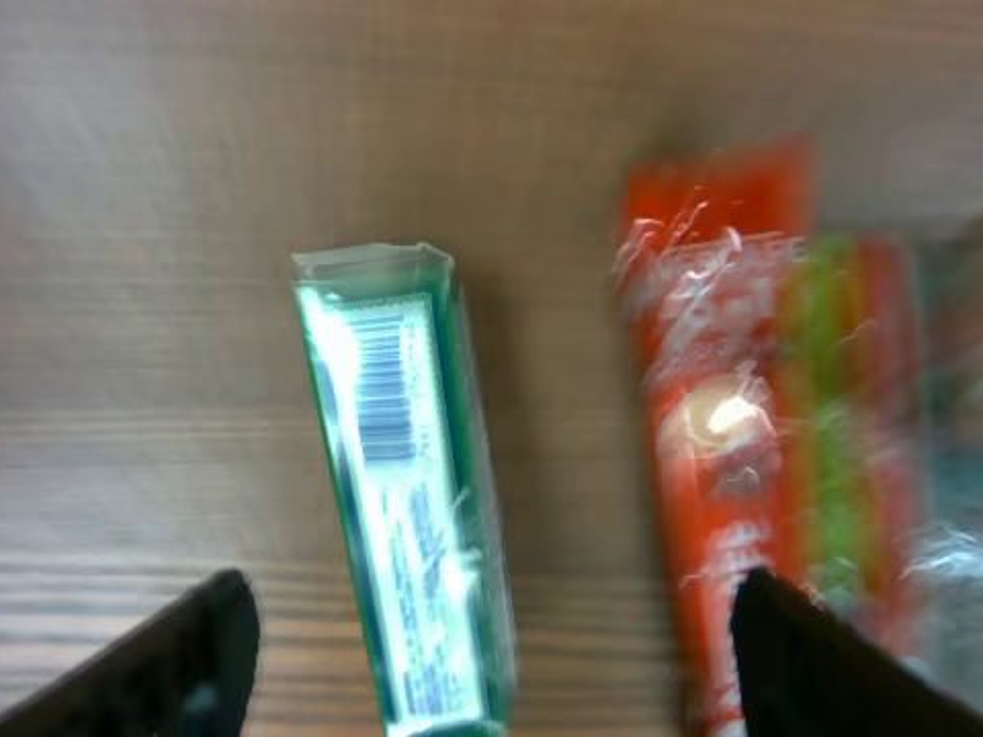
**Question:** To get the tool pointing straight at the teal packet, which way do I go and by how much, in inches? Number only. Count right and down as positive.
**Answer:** (-1, -1)

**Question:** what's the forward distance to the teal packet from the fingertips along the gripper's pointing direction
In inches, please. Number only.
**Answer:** 1

